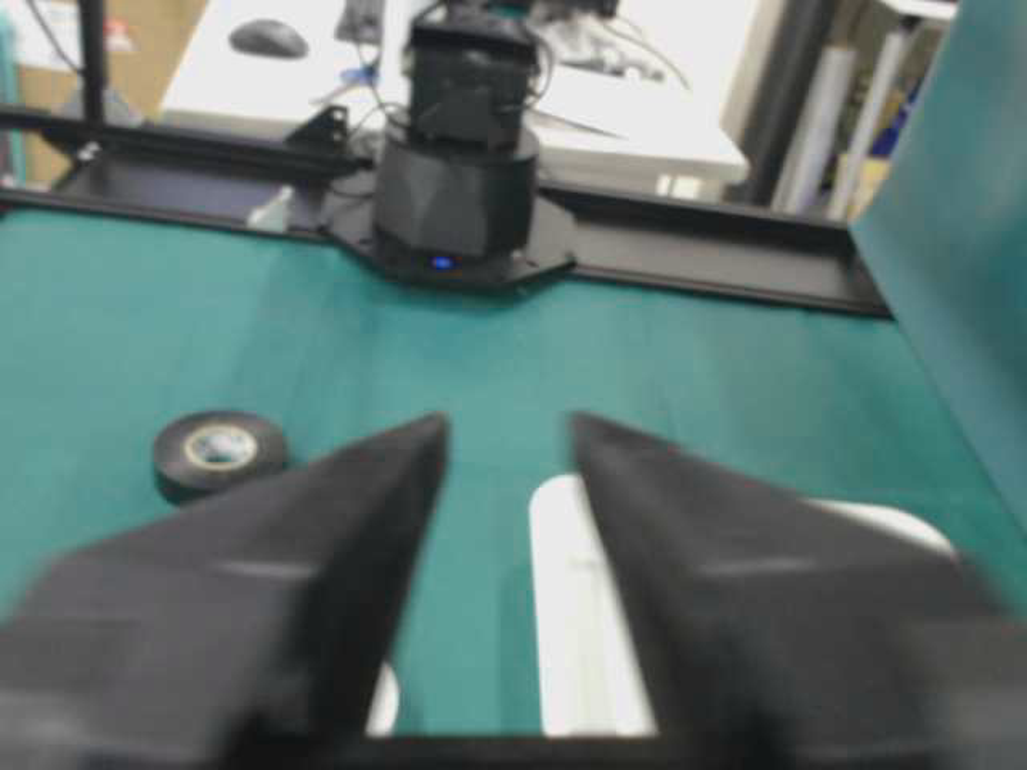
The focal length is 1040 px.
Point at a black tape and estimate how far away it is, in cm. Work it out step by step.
Location: (219, 453)
Edges: (153, 470), (280, 427)
Apparent span = √((280 − 153)² + (470 − 427)²) = 134 px
True span ≈ 7.3 cm
Depth = focal length × true span ÷ apparent span = 1040 × 7.3 ÷ 134 = 56.7 cm
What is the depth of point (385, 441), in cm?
13.3
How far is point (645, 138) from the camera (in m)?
1.355
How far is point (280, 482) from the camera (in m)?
0.114
